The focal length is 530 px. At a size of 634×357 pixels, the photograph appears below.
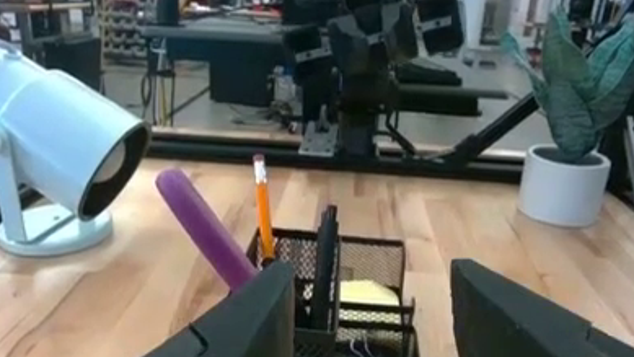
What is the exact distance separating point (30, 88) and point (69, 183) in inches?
3.49

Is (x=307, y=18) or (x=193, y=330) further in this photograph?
(x=307, y=18)

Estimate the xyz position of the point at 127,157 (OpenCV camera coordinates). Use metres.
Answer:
(-0.167, -0.019, 0.470)

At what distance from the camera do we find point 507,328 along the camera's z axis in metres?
0.077

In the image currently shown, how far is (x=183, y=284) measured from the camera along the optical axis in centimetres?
40.8

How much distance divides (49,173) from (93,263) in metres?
0.079

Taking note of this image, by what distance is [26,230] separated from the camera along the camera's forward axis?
1.493ft

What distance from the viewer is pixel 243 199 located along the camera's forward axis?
1.742ft

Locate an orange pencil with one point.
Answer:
(261,204)

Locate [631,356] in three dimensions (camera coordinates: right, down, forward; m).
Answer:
(0.039, 0.022, 0.065)

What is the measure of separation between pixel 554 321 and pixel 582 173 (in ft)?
1.747

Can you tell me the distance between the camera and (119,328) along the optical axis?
0.362m

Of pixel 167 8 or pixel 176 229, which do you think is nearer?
pixel 176 229

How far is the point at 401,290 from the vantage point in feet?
1.362

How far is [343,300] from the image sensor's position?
0.380m

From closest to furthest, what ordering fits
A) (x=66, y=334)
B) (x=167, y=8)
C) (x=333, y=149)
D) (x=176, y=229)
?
(x=66, y=334)
(x=176, y=229)
(x=333, y=149)
(x=167, y=8)

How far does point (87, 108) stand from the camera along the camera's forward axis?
0.431 metres

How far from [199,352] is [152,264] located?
15.10 inches
